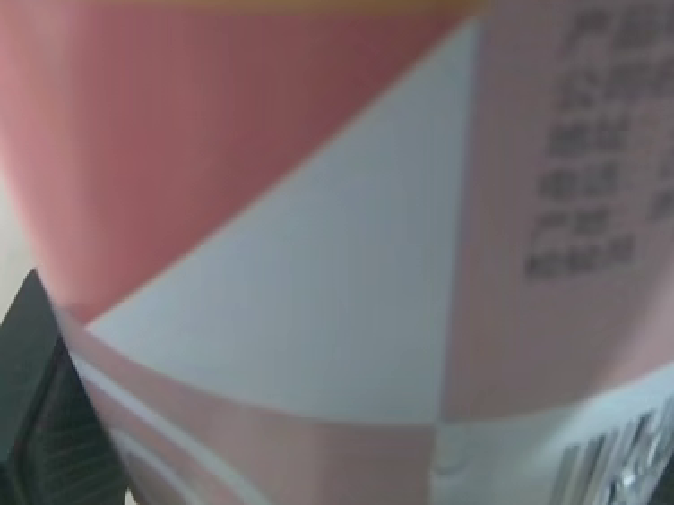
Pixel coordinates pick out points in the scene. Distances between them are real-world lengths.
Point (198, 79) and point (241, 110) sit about 0.3 cm from each other.
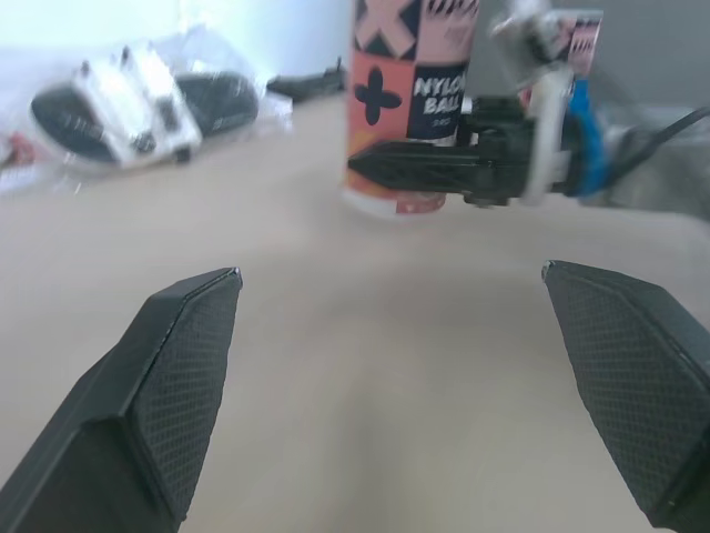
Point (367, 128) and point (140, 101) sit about 31.8 cm from each other.
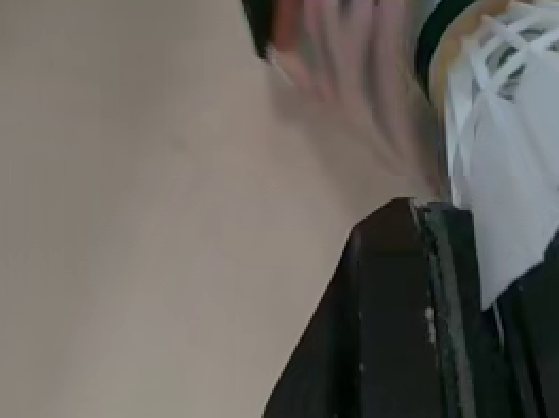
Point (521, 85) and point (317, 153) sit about 12.3 cm from each other.
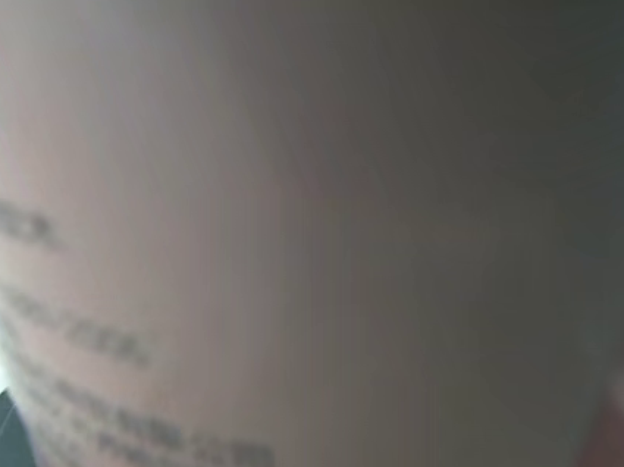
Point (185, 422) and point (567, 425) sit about 3.1 cm from each other.
